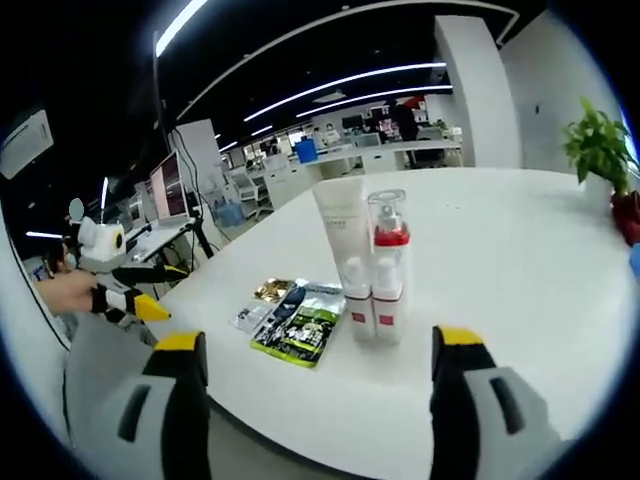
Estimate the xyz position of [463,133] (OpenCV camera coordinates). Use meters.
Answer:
(1.920, -1.392, 2.029)

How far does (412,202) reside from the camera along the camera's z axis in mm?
597

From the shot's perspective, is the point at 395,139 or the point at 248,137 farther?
the point at 248,137

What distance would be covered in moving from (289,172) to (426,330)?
9.438 ft

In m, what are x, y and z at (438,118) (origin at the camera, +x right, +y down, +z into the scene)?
(3.147, -3.149, 4.180)

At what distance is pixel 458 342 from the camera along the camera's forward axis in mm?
73

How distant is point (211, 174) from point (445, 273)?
4468 millimetres

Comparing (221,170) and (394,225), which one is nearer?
(394,225)

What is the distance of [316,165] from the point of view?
117.38 inches

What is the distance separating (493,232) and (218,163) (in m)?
4.539

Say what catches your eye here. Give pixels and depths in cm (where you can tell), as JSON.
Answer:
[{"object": "red-collared pump bottle", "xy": [387, 268], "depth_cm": 17.9}, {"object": "potted plant", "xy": [601, 151]}, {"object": "white tube", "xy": [343, 255]}]

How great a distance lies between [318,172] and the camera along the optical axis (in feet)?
9.939

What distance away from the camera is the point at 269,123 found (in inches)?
189.39

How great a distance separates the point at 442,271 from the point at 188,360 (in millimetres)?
352

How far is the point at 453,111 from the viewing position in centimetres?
387.4

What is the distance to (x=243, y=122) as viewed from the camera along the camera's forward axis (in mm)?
4676

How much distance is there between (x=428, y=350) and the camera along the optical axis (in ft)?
0.634

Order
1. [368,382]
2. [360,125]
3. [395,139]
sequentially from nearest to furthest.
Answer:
[368,382] → [395,139] → [360,125]
